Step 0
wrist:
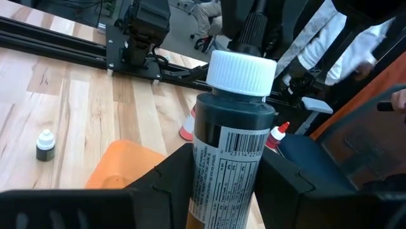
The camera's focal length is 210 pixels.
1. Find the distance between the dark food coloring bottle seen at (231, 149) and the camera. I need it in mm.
81
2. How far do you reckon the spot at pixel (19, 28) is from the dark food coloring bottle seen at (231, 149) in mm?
525
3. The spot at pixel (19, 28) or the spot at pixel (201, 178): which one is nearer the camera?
spot at pixel (201, 178)
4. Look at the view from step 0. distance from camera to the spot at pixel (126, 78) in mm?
481
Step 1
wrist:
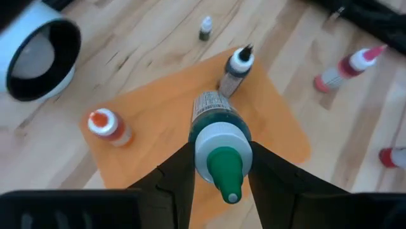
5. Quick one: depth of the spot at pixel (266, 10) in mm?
422
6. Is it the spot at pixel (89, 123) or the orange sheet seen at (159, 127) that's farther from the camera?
orange sheet seen at (159, 127)
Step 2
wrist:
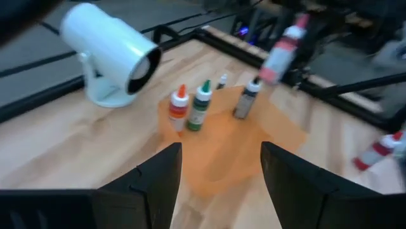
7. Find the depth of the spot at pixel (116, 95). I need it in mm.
440
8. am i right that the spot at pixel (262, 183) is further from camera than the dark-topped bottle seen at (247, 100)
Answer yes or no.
no
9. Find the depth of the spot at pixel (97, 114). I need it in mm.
404
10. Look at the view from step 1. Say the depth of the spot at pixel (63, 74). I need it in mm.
274
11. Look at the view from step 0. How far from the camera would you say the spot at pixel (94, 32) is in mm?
555
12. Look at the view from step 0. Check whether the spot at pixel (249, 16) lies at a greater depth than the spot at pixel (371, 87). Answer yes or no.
no
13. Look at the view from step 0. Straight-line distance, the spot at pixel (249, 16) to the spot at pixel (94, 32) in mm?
602
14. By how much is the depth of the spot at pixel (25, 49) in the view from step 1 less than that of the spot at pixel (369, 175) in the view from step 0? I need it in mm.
956
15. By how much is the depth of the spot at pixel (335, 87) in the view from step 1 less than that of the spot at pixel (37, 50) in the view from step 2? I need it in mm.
1425
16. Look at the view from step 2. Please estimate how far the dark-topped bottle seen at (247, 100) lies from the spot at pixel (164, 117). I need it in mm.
202
